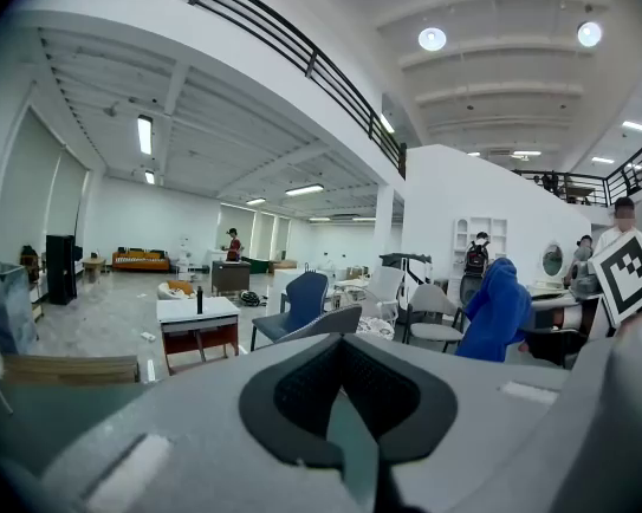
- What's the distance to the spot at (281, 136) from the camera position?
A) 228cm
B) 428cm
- A
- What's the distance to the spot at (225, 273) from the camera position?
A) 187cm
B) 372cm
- B
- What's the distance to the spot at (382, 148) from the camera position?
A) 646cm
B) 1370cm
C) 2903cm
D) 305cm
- D
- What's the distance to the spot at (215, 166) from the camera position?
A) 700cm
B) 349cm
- B
